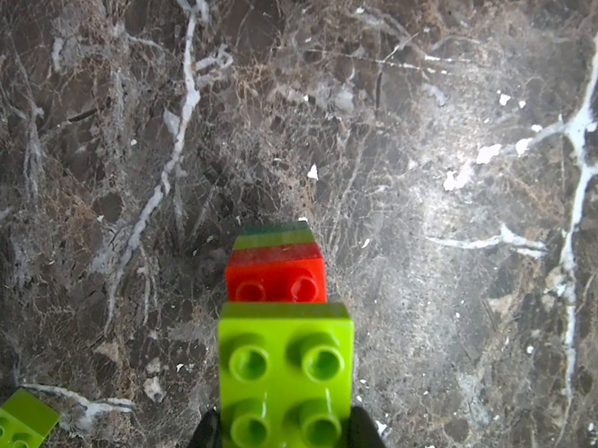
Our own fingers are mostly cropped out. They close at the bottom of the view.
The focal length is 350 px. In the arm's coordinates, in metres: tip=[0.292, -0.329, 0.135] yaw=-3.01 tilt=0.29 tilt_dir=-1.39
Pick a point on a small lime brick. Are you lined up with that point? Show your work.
Small lime brick: pixel (18, 428)
Spot straight below the gripper: (277, 423)
Gap right in the image ≈ -0.156 m
Gap up in the image ≈ -0.081 m
Image right, in the arm's axes = (cos(yaw), sin(yaw)) = (cos(-3.01), sin(-3.01)) = (-0.991, -0.131)
Image up, in the arm's axes = (-sin(yaw), cos(yaw)) = (0.131, -0.991)
Move = gap right × image right + gap up × image up = -0.156 × (-0.991, -0.131) + (-0.081) × (0.131, -0.991) = (0.144, 0.101) m
Goal = tip + move = (0.292, -0.329) + (0.144, 0.101) = (0.436, -0.228) m
Distance to move = √(0.144² + 0.101²) = 0.176 m
Lined up (within 0.02 m)? 0.176 ≥ 0.02, so no
